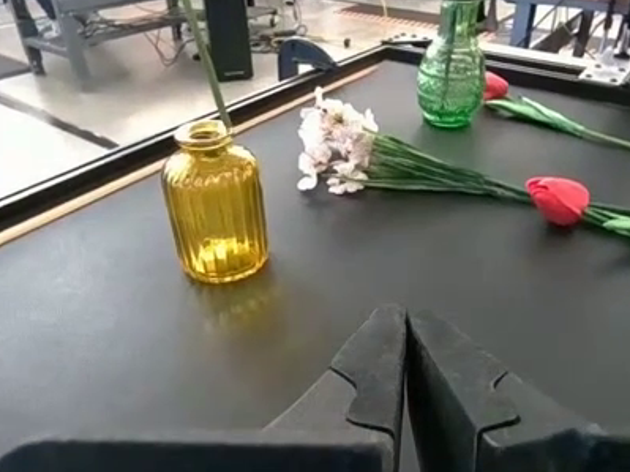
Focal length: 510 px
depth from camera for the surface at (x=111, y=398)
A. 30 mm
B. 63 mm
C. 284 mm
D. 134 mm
C.
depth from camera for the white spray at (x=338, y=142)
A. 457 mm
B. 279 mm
A.
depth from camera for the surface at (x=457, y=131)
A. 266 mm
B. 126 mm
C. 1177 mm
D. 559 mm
D.
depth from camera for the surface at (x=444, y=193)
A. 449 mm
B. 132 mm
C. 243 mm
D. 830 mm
A.
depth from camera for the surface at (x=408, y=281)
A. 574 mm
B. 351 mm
B.
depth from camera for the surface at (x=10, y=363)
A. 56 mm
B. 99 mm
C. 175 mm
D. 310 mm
D.
